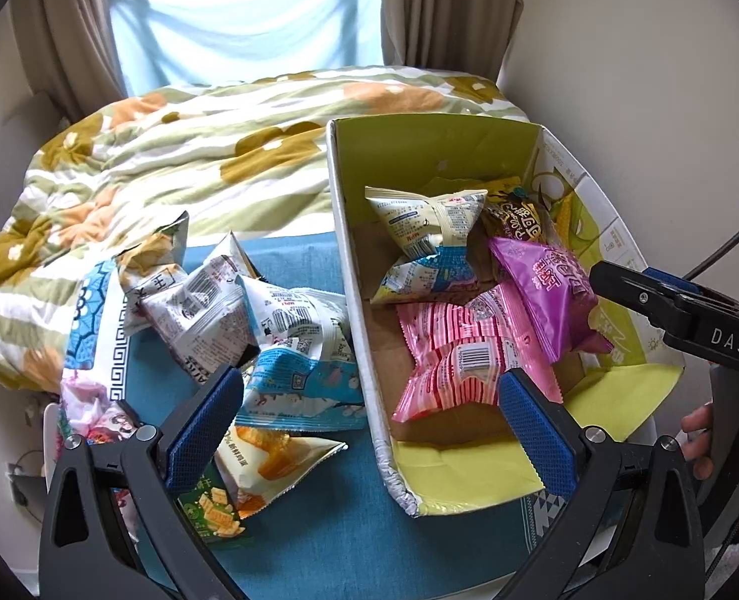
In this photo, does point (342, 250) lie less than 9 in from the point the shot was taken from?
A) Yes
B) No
A
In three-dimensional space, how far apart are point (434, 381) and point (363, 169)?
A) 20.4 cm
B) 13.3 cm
A
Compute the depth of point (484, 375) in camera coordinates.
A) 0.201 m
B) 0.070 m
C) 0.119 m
A
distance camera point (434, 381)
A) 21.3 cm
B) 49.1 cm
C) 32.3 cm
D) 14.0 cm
A
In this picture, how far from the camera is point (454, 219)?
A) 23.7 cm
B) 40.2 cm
A
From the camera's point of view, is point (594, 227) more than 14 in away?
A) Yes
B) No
B
